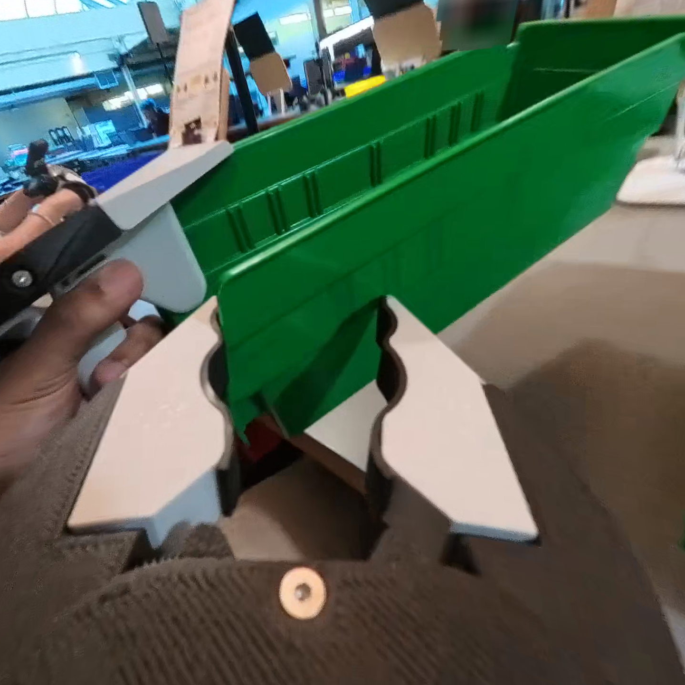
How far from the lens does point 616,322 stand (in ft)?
1.052

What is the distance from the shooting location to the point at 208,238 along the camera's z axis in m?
0.193

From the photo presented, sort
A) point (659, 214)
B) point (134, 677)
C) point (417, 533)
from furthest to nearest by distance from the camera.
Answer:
point (659, 214)
point (417, 533)
point (134, 677)

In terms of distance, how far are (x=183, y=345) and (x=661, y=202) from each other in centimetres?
56.0

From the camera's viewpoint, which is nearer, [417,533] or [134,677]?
[134,677]

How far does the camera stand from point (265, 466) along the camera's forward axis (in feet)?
2.449

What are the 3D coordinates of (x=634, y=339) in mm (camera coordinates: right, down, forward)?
(208, -3, 303)

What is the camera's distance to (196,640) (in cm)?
4.5

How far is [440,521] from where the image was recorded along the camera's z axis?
67 millimetres

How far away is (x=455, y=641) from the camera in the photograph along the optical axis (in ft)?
0.161

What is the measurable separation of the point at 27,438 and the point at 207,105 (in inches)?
47.68

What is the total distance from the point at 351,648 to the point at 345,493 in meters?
0.352

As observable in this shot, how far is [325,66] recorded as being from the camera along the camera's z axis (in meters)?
2.059

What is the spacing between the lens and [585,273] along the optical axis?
38.3cm

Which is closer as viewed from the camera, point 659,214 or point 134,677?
point 134,677

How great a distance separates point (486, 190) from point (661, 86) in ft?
0.394

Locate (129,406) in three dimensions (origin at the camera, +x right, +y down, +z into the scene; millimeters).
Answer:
(-47, 14, 79)

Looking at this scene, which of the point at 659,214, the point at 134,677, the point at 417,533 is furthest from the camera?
the point at 659,214

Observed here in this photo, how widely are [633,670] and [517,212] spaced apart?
165 mm

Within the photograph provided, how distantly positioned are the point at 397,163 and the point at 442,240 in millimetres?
116

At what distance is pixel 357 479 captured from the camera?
25.8 centimetres

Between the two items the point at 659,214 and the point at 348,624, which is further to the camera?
the point at 659,214

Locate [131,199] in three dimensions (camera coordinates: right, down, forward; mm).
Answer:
(-83, -56, 139)
